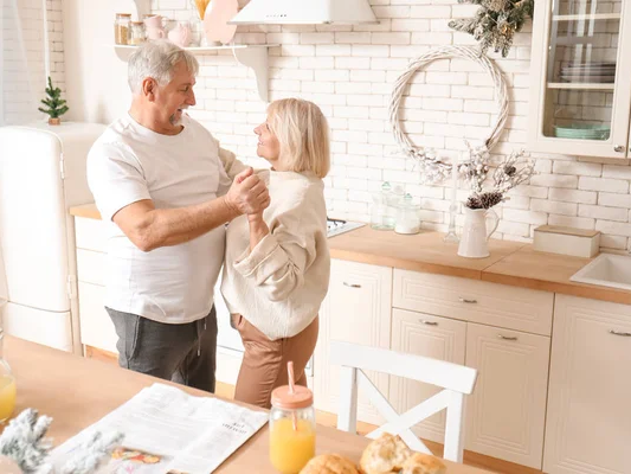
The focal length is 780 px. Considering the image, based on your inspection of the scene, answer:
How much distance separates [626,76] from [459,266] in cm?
92

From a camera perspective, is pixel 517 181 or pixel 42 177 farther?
pixel 42 177

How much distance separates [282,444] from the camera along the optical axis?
4.85 ft

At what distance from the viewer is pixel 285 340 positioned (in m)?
2.38

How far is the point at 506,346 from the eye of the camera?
2956 millimetres

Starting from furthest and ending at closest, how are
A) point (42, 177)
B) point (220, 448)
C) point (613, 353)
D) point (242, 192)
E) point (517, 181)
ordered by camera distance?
point (42, 177)
point (517, 181)
point (613, 353)
point (242, 192)
point (220, 448)

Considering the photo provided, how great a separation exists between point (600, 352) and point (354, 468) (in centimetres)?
165

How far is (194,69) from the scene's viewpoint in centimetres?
240

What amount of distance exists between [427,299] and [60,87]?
2781 mm

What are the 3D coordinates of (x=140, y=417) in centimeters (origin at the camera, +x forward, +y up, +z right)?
(172, -40, -39)

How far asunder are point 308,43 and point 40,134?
4.69 ft

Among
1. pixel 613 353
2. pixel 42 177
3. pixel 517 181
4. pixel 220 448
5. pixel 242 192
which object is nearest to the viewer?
pixel 220 448

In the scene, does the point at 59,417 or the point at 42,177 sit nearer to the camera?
the point at 59,417

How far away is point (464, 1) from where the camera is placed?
3.24 meters

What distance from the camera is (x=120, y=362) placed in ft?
8.09

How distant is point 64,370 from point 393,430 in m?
0.84

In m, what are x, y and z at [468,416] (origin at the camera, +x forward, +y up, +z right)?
(3.07, -0.71, 0.61)

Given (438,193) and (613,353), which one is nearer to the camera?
(613,353)

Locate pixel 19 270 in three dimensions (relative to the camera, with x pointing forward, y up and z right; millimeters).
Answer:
(4212, -182, -1595)

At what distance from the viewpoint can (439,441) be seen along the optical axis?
3.20 m

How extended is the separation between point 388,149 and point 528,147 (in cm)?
79

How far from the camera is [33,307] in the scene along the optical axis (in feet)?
13.8

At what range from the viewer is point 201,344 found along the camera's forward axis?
2.56 m
